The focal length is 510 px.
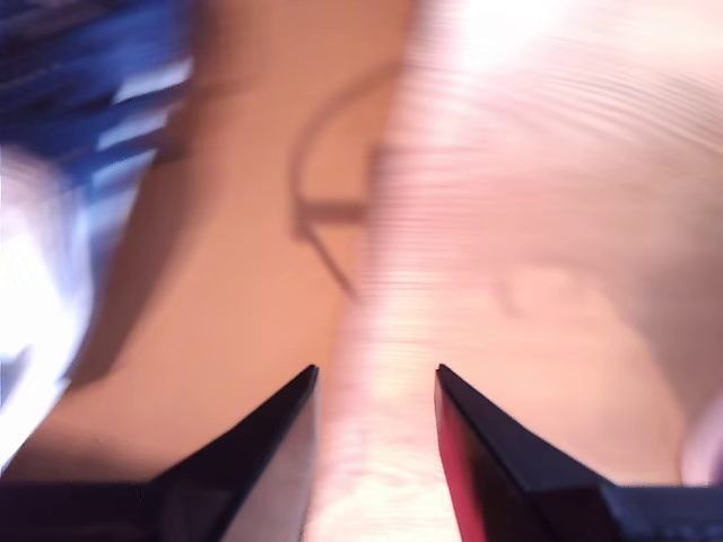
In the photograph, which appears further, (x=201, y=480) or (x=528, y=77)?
(x=528, y=77)

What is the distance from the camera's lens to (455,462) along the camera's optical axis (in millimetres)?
109

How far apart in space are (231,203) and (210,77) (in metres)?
0.06

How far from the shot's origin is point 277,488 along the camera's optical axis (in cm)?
9.2

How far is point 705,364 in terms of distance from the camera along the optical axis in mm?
290

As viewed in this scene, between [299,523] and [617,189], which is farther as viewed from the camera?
[617,189]

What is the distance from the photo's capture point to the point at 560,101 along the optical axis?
26.3cm

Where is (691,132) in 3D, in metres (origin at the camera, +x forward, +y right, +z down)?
(0.270, 0.169, -0.072)

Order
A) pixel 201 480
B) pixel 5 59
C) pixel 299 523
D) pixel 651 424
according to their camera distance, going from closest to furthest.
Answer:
1. pixel 201 480
2. pixel 299 523
3. pixel 5 59
4. pixel 651 424

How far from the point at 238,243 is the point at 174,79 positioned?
0.08m

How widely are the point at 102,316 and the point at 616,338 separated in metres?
0.27

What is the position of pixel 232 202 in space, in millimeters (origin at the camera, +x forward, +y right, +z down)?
(259, -69, -35)

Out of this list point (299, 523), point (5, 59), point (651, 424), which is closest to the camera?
point (299, 523)

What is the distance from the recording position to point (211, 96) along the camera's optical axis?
25.0 cm

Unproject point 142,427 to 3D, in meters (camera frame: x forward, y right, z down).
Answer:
(0.272, -0.119, 0.082)

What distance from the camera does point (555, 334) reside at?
0.28 meters

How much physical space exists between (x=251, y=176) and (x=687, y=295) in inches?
9.53

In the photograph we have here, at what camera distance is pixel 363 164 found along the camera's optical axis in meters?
0.26

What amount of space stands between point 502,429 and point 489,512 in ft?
0.05

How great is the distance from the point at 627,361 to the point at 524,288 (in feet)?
0.24

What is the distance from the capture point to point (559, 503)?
2.54 inches

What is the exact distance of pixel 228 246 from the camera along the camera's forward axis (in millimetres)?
263
